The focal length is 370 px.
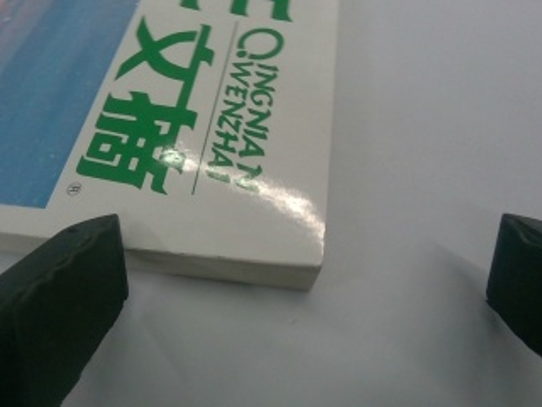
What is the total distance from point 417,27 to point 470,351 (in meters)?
0.123

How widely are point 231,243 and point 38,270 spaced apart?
1.77 inches

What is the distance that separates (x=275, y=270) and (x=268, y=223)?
0.041ft

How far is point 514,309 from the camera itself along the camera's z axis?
3.04 inches

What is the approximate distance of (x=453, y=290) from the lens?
0.328 feet

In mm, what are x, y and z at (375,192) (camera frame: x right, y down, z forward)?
(32, -3, 115)

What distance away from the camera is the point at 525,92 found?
0.428 ft

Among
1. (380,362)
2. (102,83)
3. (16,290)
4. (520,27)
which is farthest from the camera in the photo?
(520,27)

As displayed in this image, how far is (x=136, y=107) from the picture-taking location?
11.7cm

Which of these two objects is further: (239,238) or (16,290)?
(239,238)

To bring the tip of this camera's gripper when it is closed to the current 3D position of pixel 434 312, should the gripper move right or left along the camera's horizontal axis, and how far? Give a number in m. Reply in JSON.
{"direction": "right", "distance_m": 0.034}

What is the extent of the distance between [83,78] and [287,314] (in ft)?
0.332

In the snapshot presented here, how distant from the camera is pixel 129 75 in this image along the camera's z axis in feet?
0.406

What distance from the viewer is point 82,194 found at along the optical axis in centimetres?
9.1

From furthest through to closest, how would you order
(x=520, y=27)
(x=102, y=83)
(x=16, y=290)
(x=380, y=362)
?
1. (x=520, y=27)
2. (x=102, y=83)
3. (x=380, y=362)
4. (x=16, y=290)

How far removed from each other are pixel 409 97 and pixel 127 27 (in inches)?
4.11

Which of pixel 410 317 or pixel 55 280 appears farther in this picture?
pixel 410 317

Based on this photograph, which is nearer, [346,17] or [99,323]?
[99,323]

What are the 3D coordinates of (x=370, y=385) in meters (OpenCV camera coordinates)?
(0.024, 0.045, 0.090)

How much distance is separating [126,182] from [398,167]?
82 millimetres

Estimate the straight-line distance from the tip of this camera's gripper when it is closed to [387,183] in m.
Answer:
0.030

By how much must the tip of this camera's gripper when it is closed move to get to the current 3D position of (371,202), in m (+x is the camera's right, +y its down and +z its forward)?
(0.021, -0.007, 0.001)

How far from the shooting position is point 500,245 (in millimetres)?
79

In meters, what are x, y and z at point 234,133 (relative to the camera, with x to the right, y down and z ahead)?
(-0.010, -0.020, 0.103)

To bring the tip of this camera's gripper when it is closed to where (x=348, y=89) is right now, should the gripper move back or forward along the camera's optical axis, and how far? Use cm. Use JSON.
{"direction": "forward", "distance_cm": 2.2}

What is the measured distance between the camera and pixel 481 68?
13.6cm

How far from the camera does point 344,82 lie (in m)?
0.136
